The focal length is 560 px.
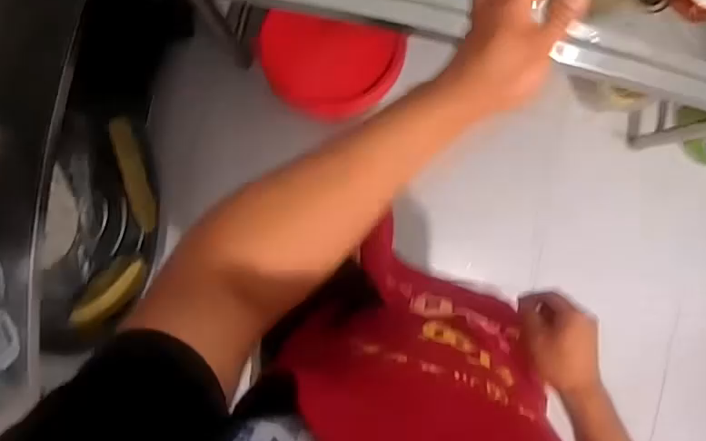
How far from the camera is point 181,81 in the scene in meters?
1.27

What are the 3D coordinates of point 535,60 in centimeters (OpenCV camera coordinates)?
(12.8, -11.4, 37.1)

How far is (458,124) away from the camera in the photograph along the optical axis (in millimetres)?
387

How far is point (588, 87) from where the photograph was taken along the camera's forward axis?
1470mm

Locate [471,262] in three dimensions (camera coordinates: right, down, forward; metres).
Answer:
(0.319, 0.116, 1.494)

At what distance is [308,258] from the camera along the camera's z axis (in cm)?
37.9

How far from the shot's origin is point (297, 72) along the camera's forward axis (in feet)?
3.94

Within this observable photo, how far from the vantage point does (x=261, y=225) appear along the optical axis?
0.37 metres

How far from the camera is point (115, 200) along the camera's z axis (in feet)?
4.29

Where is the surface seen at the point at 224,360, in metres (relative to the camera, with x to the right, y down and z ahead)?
(-0.086, 0.091, 0.348)

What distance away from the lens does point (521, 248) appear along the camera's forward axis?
4.797 ft

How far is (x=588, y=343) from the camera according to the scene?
20.36 inches
